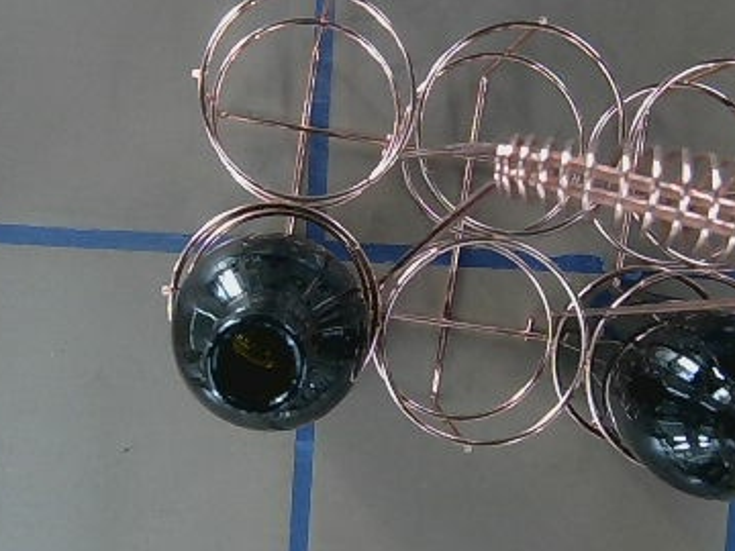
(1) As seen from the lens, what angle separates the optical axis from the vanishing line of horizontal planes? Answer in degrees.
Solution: 87 degrees
